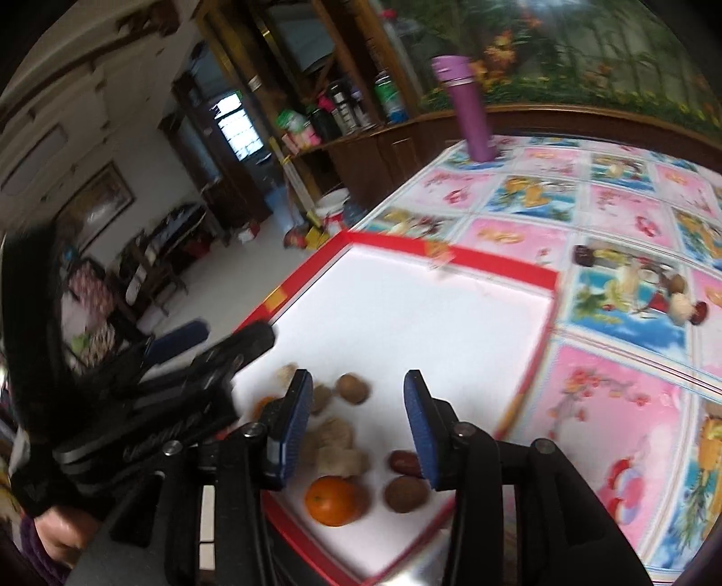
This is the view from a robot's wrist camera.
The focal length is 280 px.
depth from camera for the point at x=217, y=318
80.4 in, roughly.

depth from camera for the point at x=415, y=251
11.2 in, roughly.

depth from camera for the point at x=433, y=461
2.7 in, roughly.

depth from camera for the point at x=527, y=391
6.1 in, roughly.

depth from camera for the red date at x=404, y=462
5.6 in, roughly.

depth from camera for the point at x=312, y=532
5.3 in, roughly.

